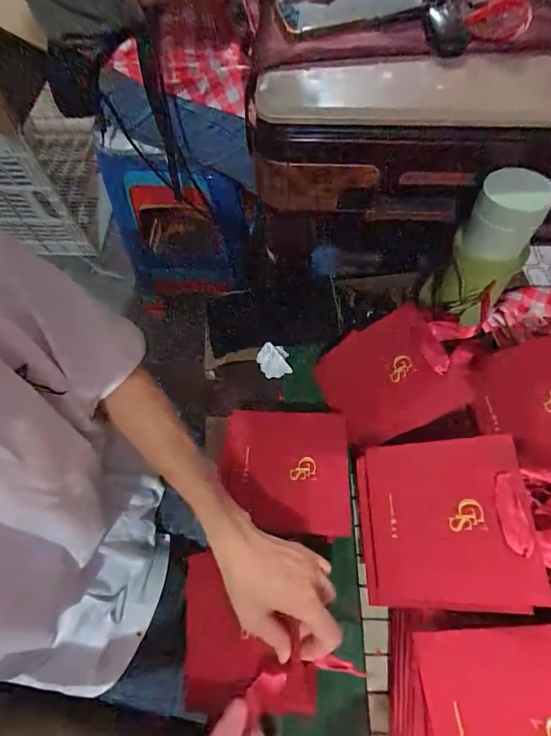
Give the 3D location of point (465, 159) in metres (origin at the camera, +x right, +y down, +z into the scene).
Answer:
(0.201, -0.222, 0.420)

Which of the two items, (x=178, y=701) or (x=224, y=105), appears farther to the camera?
(x=224, y=105)

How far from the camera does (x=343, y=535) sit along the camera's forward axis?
43.4 cm

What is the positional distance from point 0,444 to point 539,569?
42.5 cm

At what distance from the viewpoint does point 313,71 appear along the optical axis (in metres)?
0.421

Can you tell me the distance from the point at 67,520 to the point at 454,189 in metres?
0.522

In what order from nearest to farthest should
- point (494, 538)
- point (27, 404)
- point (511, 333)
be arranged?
point (27, 404) < point (494, 538) < point (511, 333)

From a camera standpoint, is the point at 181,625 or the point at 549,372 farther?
the point at 181,625

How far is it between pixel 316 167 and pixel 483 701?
519 millimetres

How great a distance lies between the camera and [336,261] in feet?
1.941

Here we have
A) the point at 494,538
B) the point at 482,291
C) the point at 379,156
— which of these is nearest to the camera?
the point at 494,538

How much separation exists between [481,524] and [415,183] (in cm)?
36.4

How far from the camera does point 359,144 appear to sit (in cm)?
41.6

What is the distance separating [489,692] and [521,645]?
4.4 centimetres

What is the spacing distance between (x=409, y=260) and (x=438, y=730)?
1.681ft

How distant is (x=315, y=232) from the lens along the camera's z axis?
0.548 metres

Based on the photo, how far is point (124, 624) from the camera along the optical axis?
49.4cm

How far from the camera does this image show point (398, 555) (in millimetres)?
382

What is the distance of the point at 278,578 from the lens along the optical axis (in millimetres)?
349

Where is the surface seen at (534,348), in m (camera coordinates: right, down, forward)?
(0.302, -0.024, 0.464)

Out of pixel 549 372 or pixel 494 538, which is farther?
pixel 549 372

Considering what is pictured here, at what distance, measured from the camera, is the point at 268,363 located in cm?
56.1

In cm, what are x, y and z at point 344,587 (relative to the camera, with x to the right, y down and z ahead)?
(7.6, 24.2, 44.5)
